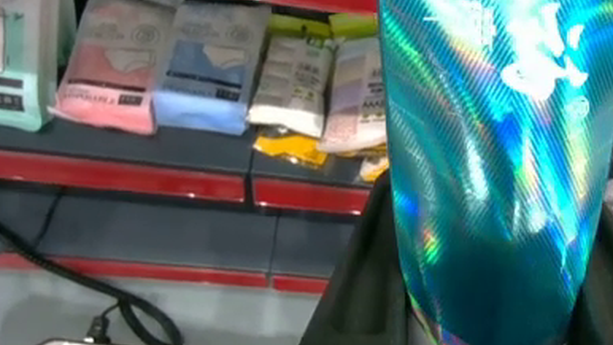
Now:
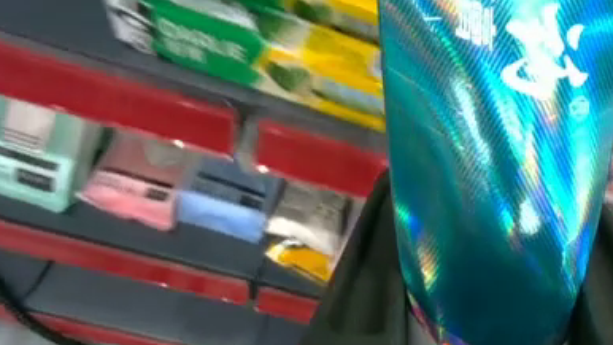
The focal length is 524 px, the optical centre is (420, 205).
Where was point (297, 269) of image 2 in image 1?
[287, 156]
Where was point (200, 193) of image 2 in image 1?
[174, 91]
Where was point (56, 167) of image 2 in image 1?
[20, 84]
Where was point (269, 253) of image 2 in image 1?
[256, 145]
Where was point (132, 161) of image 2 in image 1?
[98, 69]
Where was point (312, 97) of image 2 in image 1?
out of view
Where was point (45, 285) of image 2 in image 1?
[51, 227]
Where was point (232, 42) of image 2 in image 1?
out of view
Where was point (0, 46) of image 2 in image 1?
out of view
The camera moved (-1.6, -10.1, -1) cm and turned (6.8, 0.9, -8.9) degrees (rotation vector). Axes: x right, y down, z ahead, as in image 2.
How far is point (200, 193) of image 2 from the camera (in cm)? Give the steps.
Same point in image 1: (174, 91)
Lens distortion: small
With the camera's turn undone = (174, 91) rotated by (-6.8, -0.9, 8.9) degrees = (185, 118)
Disparity in y = 118 − 193 = -75 px
Pixels from centre = 118 − 205 = -87 px
Depth = (focal length × move down − pixels from centre × move ahead) ÷ disparity = (524 × (-10.1) − (-87) × (-1)) ÷ (-75) = (-5292.4 − 87) ÷ (-75) = -5379.4 ÷ (-75) = 71.7 cm
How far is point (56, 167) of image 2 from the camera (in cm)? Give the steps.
Same point in image 1: (20, 84)
Lens distortion: small
With the camera's turn undone = (20, 84) rotated by (-6.8, -0.9, 8.9) degrees = (36, 87)
Disparity in y = 87 − 167 = -80 px
Pixels from centre = 87 − 205 = -118 px
Depth = (focal length × move down − pixels from centre × move ahead) ÷ disparity = (524 × (-10.1) − (-118) × (-1)) ÷ (-80) = (-5292.4 − 118) ÷ (-80) = -5410.4 ÷ (-80) = 67.6 cm
